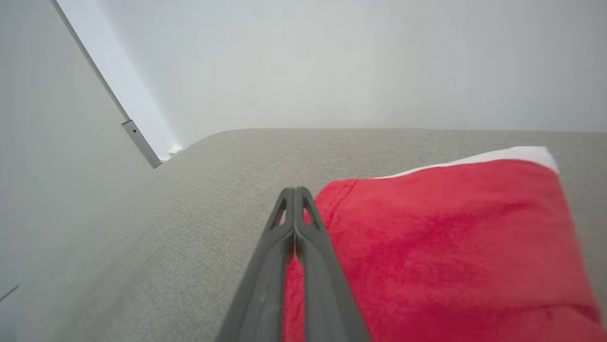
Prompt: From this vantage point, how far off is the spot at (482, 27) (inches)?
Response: 14.8 in

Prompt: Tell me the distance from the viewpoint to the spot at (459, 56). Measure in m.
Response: 0.412 m

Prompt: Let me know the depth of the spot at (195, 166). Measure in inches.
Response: 17.6 in

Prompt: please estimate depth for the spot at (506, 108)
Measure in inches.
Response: 16.2 in

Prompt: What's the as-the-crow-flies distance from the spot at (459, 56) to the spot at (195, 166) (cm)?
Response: 50.8 cm

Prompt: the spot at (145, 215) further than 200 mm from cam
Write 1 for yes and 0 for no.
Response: 1

